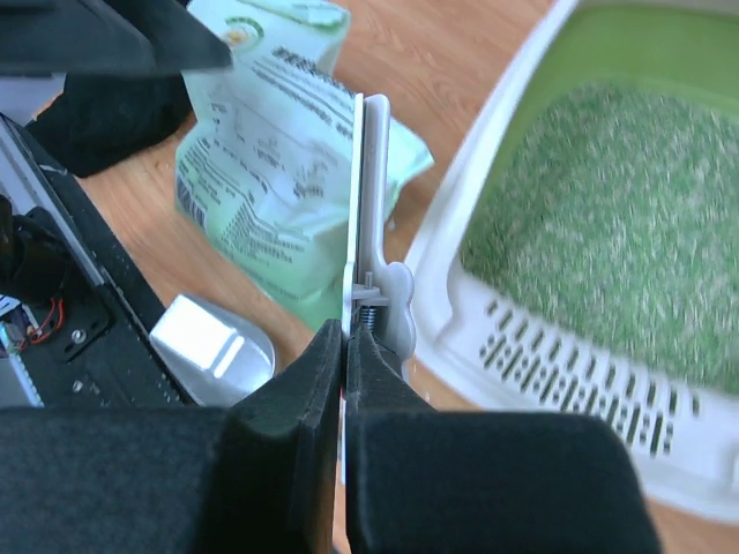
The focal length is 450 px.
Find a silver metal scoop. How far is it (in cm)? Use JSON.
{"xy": [209, 339], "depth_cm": 42.5}
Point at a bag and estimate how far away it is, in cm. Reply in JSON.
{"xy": [266, 161], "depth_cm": 34.7}
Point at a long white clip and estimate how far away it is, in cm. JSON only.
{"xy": [371, 209], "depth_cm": 15.1}
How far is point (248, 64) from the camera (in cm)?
34.1
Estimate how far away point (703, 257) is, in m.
0.363
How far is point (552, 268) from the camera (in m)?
0.382
